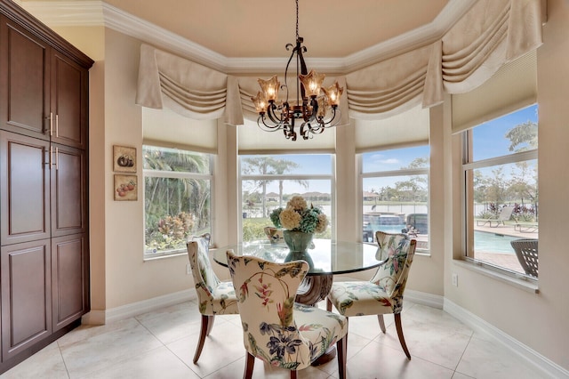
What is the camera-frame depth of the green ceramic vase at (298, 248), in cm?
207.0
